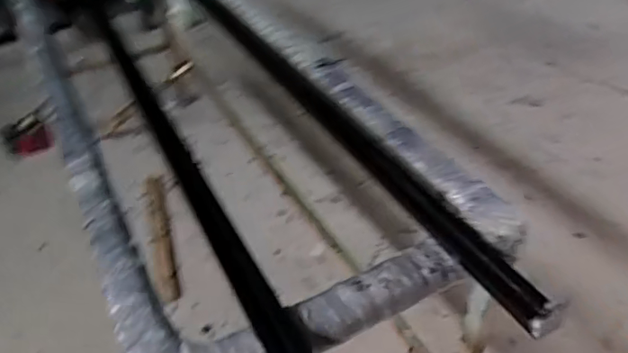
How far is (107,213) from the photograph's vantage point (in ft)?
2.399

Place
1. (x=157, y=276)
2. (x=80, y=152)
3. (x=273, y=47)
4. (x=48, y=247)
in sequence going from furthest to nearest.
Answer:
(x=48, y=247) > (x=157, y=276) > (x=273, y=47) > (x=80, y=152)

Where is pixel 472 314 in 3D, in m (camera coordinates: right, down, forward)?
(0.243, 0.211, 0.812)

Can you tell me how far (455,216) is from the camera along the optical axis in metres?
0.711

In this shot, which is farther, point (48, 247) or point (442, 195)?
point (48, 247)

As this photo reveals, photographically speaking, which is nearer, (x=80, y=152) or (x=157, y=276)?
(x=80, y=152)

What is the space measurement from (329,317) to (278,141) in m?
1.514

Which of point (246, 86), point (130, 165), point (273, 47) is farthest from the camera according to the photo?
point (246, 86)

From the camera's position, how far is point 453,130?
7.009 ft

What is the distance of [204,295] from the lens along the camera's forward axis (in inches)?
62.50

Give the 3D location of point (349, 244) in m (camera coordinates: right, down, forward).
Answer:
(0.113, 0.215, 1.684)

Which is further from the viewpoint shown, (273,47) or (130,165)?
(130,165)

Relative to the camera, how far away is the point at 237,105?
7.292 ft

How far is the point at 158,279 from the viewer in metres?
1.615

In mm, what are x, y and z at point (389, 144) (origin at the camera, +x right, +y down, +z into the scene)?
(120, -51, 849)

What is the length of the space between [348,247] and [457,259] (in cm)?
103.9

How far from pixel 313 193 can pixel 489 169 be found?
25.69 inches

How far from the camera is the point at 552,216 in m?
1.753

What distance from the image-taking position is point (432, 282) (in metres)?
0.643

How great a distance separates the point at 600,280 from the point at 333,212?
2.832 ft

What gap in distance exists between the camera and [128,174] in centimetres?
226.8

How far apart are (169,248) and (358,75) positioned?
1.218 meters

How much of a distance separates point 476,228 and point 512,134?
157.4 cm
